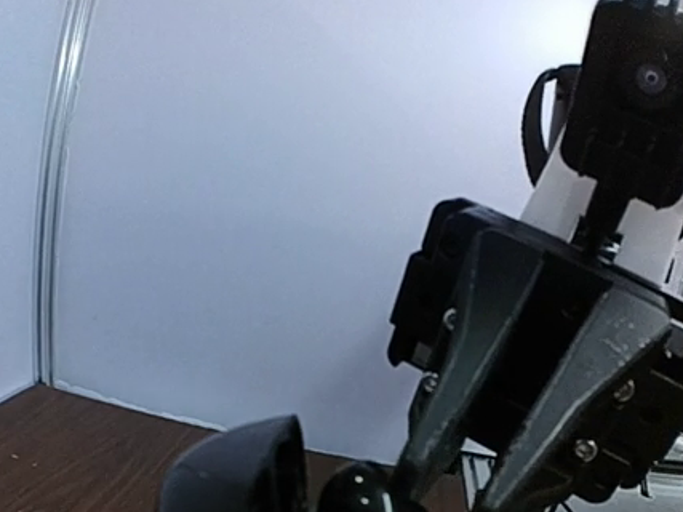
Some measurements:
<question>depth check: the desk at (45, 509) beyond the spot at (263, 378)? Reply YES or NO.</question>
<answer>NO</answer>
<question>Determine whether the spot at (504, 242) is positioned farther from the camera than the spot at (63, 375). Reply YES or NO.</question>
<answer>NO</answer>
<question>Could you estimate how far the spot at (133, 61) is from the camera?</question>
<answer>79.2cm</answer>
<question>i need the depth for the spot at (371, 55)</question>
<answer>74.1cm</answer>
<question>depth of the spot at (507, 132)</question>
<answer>72.1cm</answer>
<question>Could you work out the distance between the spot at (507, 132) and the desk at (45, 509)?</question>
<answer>75.1cm</answer>
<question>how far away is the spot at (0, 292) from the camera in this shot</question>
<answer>73.0cm</answer>
